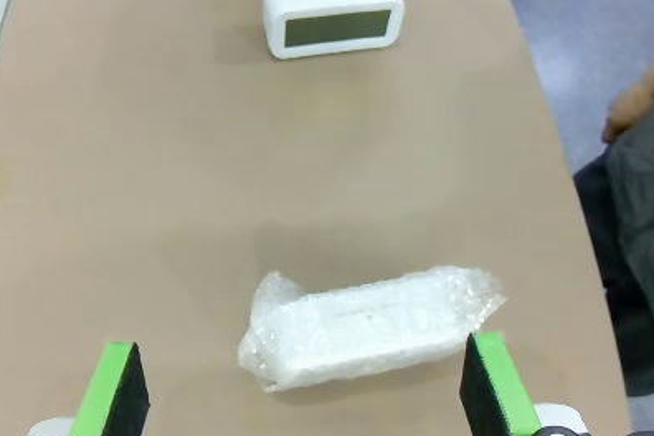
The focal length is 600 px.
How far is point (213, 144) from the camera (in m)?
0.56
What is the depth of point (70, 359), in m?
0.46
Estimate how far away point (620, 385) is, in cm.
46.4
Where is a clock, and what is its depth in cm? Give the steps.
Position in the image: (344, 12)
Edges: (265, 21), (403, 4)
Size in the image = sqrt((403 - 265)^2 + (21 - 4)^2) = 139 px
Real size ≈ 13.8 cm
Distance = focal length * real size / size in the image = 600 * 13.8 / 139 = 59.6 cm
